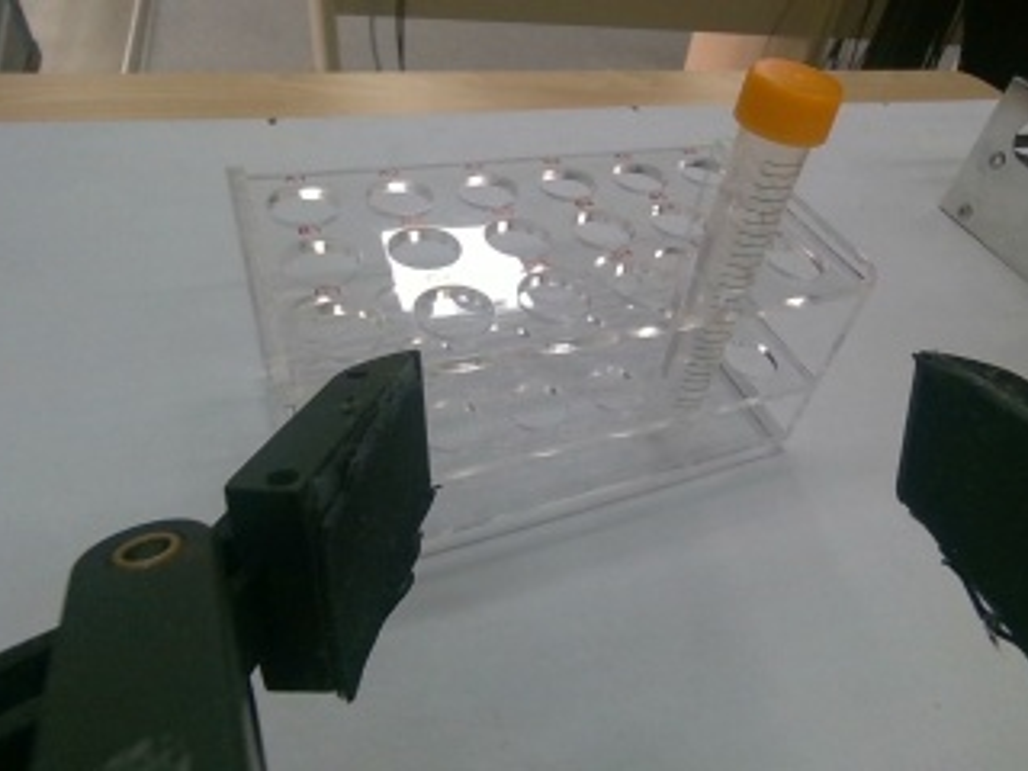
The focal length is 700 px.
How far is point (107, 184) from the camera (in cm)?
28.0
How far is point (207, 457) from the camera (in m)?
0.198
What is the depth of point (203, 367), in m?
0.221
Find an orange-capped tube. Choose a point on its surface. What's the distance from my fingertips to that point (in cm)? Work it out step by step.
Where the fingertips would meet: at (657, 425), depth ≈ 11.2 cm
Orange-capped tube: at (791, 97), depth ≈ 14.1 cm
Forward = object depth - fingertip depth = 14.1 - 11.2 = 2.9 cm
Right of the fingertips ≈ 3.0 cm
Down from the fingertips ≈ -6.5 cm
Total distance = √(forward² + right² + down²) = √(2.9² + 3.0² + (-6.5)²) = 7.7 cm
